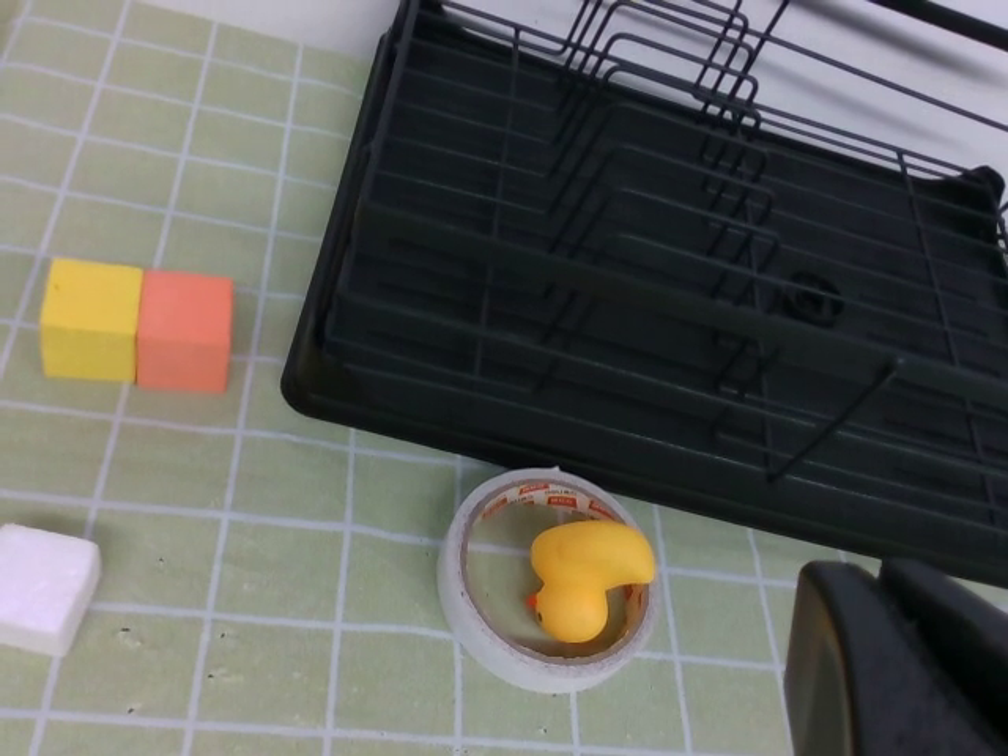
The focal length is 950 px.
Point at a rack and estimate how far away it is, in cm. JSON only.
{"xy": [662, 301], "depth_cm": 35.5}
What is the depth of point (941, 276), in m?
0.629
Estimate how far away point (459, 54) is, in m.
0.627
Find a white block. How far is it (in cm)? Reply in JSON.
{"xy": [40, 588], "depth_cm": 33.5}
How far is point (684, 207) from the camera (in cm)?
59.1
